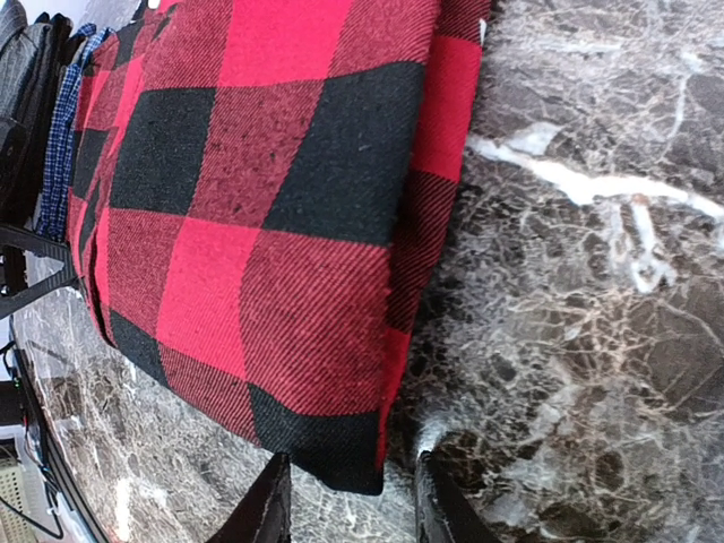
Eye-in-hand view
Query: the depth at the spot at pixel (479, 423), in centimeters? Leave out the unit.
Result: 9.0
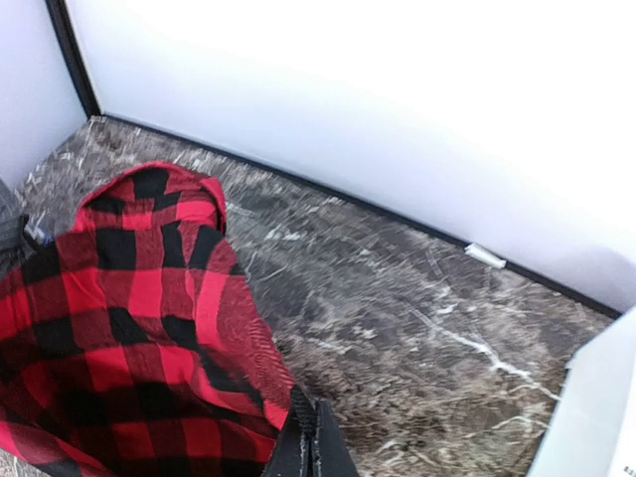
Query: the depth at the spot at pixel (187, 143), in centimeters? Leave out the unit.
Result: 53.9
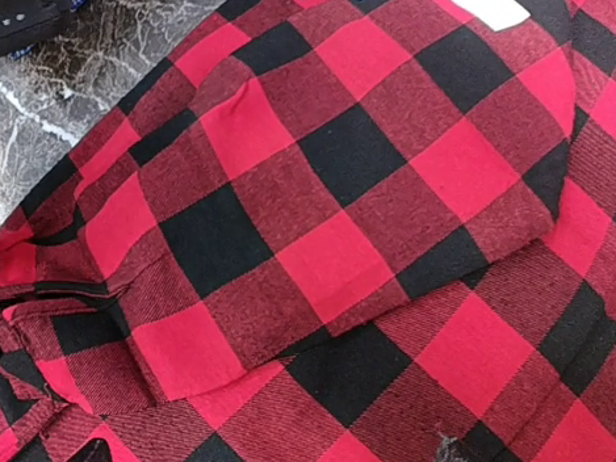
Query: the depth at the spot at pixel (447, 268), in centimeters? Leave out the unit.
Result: 18.4
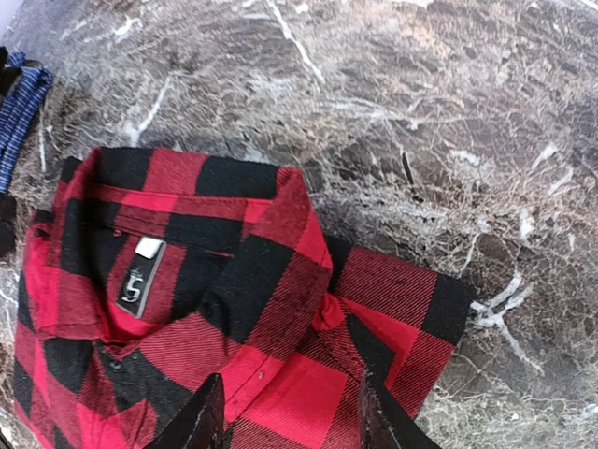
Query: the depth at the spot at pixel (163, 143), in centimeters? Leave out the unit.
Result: 18.6
